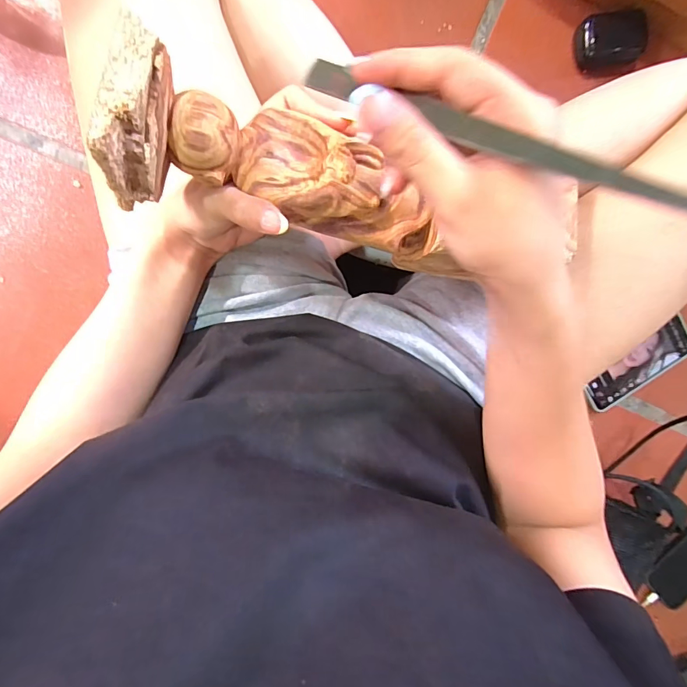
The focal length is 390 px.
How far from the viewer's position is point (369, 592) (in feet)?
0.550

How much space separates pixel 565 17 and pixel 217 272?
20.26 inches

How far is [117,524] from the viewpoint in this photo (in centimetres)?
16.5

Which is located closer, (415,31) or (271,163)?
(271,163)

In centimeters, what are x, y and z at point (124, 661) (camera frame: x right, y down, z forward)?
(-7.2, 10.5, 13.2)

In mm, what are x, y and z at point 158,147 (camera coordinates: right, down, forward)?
(-95, -100, 204)

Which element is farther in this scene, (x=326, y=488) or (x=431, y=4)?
(x=431, y=4)

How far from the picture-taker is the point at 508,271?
182 mm

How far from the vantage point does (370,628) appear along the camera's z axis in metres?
0.161

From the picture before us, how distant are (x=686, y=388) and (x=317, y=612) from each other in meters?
0.647

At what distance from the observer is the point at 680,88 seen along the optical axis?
300mm

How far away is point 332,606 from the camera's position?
16.2 centimetres

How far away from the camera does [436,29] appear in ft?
1.485

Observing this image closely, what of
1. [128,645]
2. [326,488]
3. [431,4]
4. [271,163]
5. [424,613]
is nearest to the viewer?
[128,645]

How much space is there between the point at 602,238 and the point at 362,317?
0.201 metres

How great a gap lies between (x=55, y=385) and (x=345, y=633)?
25.6cm

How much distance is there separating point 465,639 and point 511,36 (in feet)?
1.955

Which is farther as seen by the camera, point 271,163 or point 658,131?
point 658,131

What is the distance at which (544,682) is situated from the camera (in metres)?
0.155

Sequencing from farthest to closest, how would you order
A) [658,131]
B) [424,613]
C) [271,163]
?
[658,131] → [271,163] → [424,613]

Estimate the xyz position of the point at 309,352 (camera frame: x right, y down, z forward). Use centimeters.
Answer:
(-2.4, 0.7, 27.6)

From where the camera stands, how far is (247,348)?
275mm

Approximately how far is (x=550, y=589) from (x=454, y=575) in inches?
1.96
